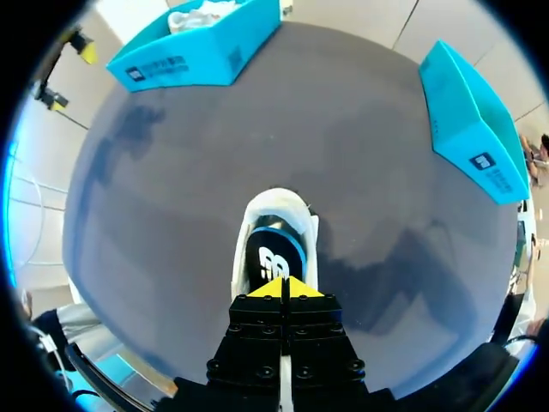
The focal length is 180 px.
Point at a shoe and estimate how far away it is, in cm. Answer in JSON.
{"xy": [279, 229], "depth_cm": 13.1}
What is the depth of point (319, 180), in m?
0.247
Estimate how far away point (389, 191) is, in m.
0.245
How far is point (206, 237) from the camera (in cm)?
24.0
